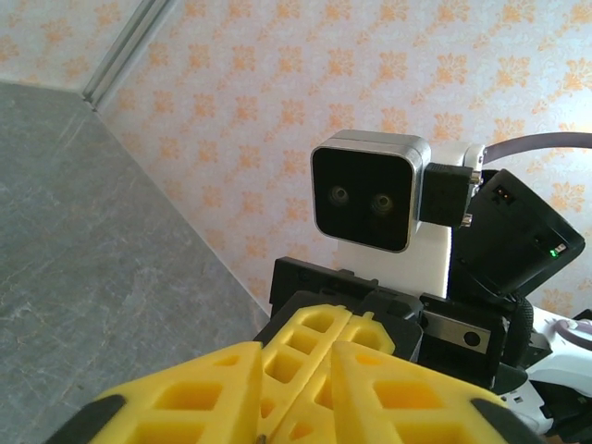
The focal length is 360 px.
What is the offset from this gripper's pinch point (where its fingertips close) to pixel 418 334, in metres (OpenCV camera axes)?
(0.043, 0.004, 0.032)

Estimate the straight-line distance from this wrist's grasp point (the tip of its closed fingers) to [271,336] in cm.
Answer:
3.6

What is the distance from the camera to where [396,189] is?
0.443 ft

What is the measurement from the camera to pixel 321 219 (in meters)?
0.159

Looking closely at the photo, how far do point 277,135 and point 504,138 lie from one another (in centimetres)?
40.0

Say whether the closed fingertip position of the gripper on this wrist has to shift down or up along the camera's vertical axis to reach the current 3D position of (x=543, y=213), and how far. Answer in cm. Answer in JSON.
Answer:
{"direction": "up", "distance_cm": 4.0}

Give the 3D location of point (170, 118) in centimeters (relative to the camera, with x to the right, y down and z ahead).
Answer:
(-25.6, -22.1, 77.0)

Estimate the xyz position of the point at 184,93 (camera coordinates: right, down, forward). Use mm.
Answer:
(-221, -267, 749)

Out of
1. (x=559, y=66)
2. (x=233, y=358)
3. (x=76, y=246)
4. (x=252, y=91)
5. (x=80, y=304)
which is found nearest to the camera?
(x=233, y=358)

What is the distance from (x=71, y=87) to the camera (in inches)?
29.28

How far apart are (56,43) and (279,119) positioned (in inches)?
16.46

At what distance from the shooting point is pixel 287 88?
68.6cm

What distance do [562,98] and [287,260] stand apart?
62.5cm

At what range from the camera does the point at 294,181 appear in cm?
72.0

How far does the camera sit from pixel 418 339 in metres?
0.123

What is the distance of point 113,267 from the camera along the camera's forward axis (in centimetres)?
50.8

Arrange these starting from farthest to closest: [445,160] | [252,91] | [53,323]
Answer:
[252,91]
[53,323]
[445,160]

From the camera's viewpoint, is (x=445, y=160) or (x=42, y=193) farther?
(x=42, y=193)

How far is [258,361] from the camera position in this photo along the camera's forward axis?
3.28 inches

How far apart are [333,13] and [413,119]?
23.5 cm

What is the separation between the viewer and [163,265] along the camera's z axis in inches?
23.07

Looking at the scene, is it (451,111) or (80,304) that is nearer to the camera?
(80,304)

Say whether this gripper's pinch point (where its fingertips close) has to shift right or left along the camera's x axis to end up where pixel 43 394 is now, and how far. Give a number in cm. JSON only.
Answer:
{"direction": "left", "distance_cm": 24.1}

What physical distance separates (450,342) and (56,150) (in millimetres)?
636

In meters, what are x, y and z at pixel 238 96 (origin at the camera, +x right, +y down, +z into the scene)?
(-0.105, -0.249, 0.717)

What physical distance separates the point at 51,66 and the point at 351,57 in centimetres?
55.5

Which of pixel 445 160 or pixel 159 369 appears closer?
pixel 445 160
